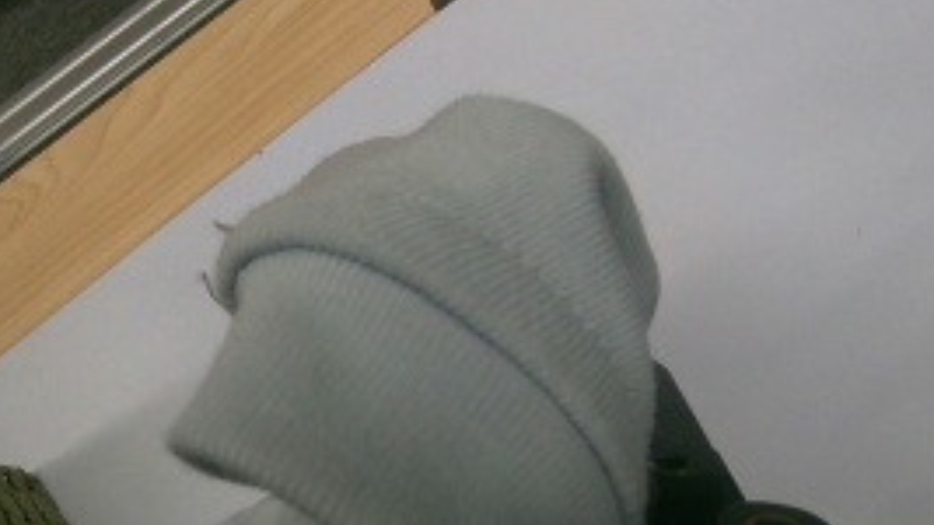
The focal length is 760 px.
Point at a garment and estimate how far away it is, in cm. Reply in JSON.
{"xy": [425, 393], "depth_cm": 6.9}
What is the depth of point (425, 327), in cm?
7.0
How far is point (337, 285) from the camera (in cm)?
7.1
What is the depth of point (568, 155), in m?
0.08
